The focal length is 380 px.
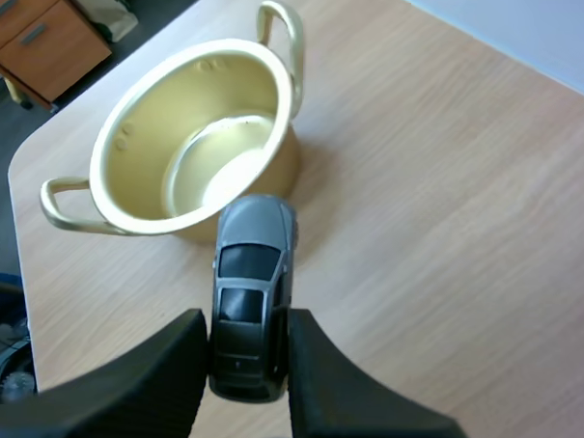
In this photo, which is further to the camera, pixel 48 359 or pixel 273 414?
pixel 48 359

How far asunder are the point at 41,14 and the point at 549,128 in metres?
2.04

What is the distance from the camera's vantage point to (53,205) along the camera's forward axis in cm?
25.7

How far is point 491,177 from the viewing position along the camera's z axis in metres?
0.24

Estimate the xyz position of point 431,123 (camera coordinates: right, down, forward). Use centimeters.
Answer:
(10.1, -6.9, 27.1)

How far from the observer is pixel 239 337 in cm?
10.8

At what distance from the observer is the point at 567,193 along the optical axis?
0.22 m

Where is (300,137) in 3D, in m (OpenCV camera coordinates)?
(0.007, -0.068, 0.314)

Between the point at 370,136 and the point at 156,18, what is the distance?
6.823 ft

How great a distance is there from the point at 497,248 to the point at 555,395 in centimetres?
7.9

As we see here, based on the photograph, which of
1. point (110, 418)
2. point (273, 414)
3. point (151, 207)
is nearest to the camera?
point (110, 418)

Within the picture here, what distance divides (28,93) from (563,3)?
216.8 centimetres

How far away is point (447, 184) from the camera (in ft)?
0.81

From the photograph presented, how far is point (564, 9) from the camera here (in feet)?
0.84

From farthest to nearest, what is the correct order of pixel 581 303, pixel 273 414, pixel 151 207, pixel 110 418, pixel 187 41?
pixel 187 41
pixel 151 207
pixel 273 414
pixel 581 303
pixel 110 418

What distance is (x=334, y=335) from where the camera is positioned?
23.4cm

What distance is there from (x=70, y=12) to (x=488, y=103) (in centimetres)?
198.7

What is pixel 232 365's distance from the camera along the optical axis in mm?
109

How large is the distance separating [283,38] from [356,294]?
10.74 inches

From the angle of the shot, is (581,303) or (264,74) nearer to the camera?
(581,303)

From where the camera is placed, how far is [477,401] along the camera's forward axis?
0.19 m

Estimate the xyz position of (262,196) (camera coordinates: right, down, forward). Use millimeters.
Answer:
(-10, -7, 120)

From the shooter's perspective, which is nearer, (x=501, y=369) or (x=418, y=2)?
(x=501, y=369)
